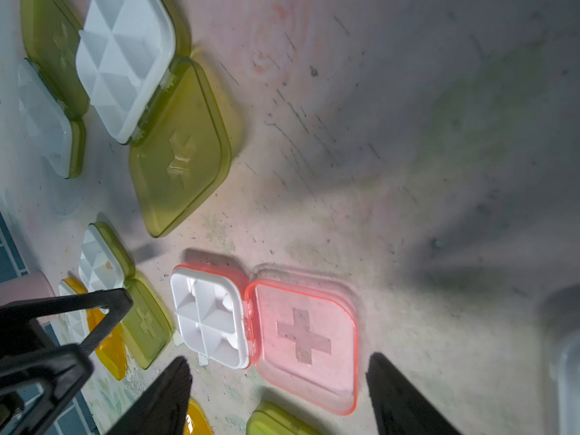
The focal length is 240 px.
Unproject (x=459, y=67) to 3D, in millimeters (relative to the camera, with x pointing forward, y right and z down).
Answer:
(91, 58, -49)

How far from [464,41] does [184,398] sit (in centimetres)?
15.3

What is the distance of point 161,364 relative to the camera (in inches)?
10.27

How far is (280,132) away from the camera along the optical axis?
0.13m

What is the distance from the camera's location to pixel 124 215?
22.4 cm

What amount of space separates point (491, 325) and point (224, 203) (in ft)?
0.47

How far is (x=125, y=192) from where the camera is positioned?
0.697 feet

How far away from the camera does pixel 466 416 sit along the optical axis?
11.8cm

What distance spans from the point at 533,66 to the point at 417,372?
12.3cm

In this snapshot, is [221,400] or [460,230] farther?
[221,400]

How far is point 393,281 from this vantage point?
0.391 feet

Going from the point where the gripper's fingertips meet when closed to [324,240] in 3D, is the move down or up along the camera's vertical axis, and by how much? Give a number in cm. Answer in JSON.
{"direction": "up", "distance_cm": 4.2}

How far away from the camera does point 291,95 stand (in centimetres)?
12.0

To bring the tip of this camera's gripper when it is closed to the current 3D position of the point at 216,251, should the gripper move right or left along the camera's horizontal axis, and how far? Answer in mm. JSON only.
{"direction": "left", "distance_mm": 46}

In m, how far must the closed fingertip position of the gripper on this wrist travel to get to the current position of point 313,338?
0.06

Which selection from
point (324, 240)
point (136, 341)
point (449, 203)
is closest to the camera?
point (449, 203)

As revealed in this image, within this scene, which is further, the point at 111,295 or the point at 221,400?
the point at 221,400

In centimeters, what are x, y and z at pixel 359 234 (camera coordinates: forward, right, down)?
(12.1, 3.3, 0.8)

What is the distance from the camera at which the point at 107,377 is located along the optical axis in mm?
371

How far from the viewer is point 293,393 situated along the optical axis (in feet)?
0.55

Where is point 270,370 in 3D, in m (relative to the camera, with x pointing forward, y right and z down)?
(0.174, -0.015, 0.104)

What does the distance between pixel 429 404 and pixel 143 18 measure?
20.3cm

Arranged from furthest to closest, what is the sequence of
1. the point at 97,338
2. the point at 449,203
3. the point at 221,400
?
the point at 221,400, the point at 97,338, the point at 449,203

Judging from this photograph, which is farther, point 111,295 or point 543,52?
point 111,295

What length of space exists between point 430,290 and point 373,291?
0.02 metres

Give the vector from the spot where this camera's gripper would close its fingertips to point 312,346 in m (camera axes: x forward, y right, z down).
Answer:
(0.057, 0.020, 0.021)
